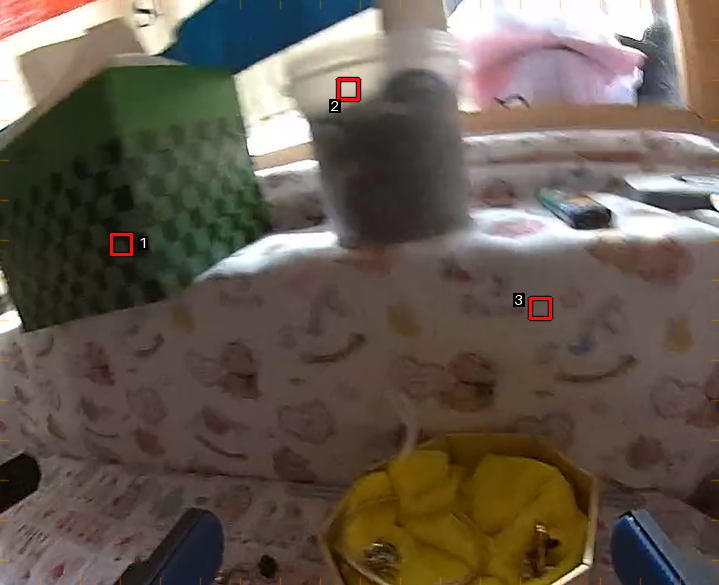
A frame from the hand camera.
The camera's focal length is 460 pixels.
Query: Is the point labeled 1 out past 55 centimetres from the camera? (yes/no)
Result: no
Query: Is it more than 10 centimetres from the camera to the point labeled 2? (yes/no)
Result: yes
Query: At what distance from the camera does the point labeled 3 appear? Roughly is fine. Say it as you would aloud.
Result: nineteen centimetres
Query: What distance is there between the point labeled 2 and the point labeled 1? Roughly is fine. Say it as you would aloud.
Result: fourteen centimetres
